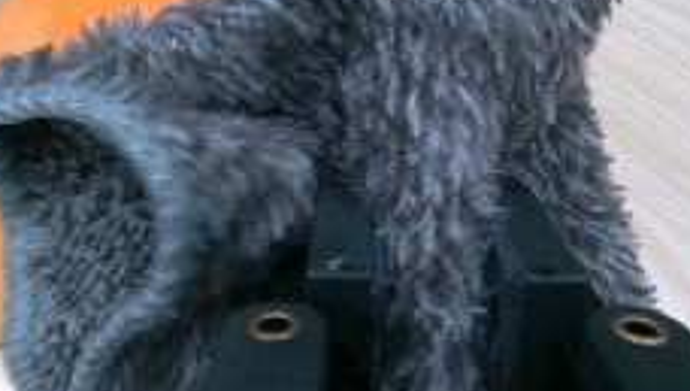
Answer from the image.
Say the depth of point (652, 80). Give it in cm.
25 cm.
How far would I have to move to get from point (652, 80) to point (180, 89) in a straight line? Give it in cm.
22 cm.
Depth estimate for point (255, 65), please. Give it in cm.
9 cm.
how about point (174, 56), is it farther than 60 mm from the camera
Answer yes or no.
Yes.
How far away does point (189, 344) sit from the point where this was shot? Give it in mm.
94 mm.
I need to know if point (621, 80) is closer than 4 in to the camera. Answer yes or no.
No.
